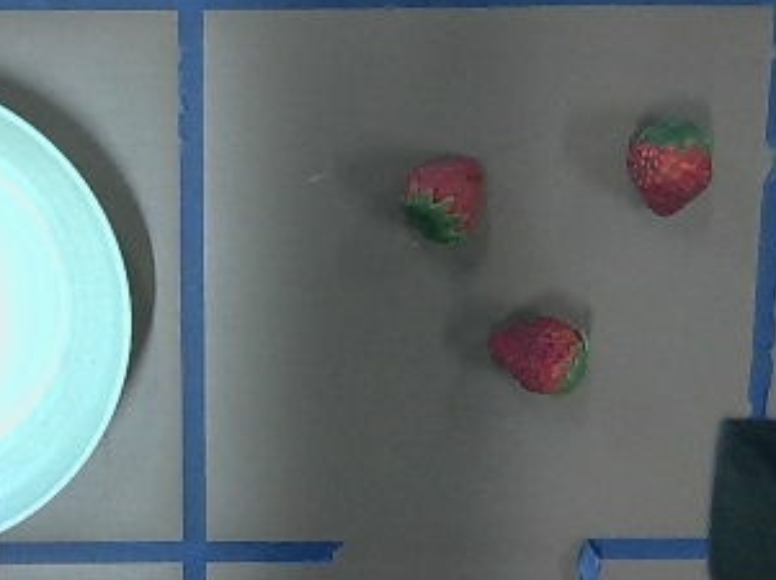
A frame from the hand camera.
How wide does the strawberry at pixel column 671, row 153 measure? (in inches)
Answer:
1.2 inches
Find the distance between the strawberry at pixel column 671, row 153 and the camera. (in inches)
Answer:
18.2 inches
